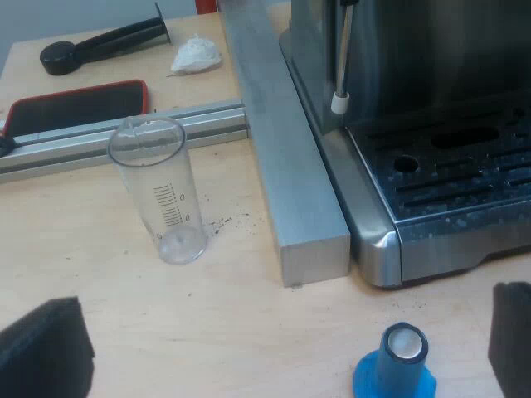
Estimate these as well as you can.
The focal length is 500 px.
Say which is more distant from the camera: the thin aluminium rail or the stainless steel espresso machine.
the thin aluminium rail
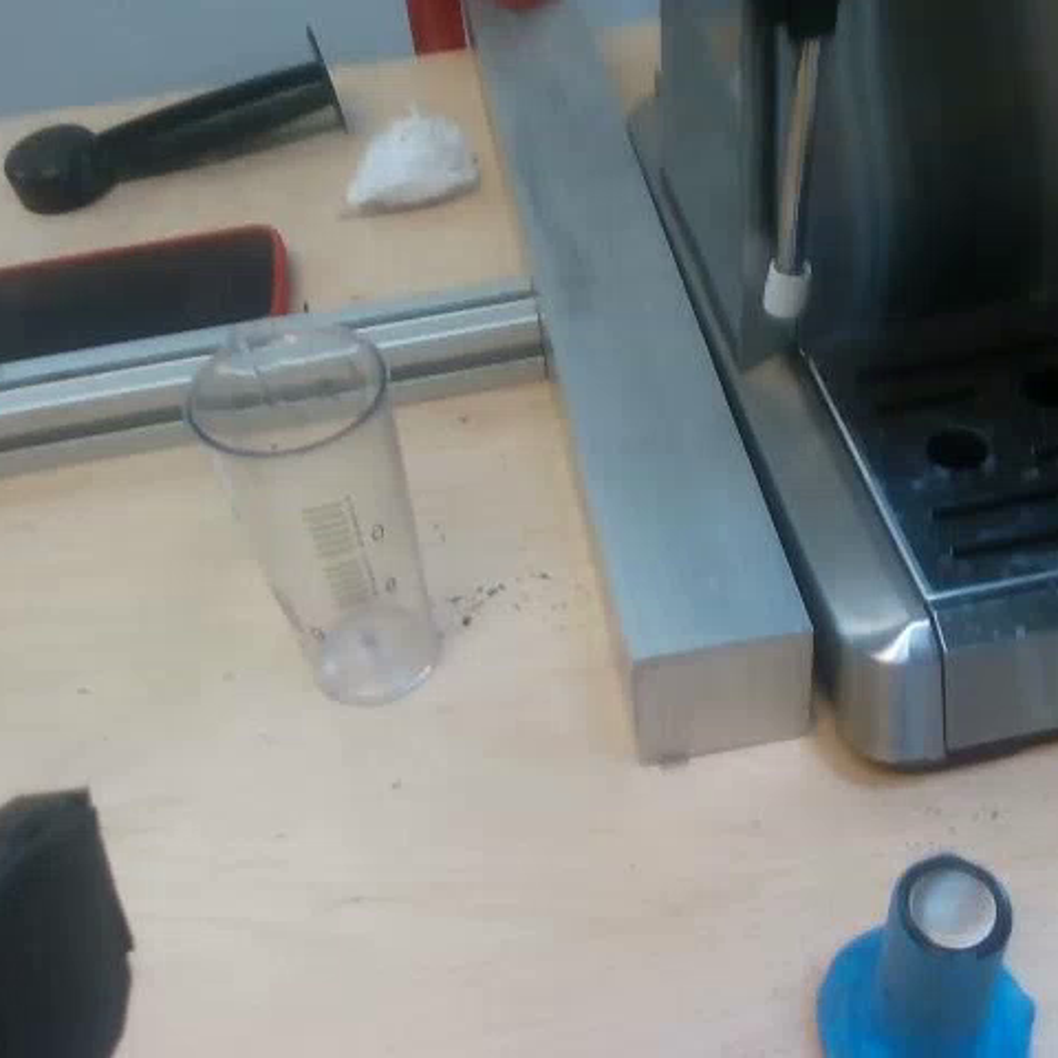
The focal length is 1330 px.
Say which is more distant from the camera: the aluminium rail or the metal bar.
the aluminium rail
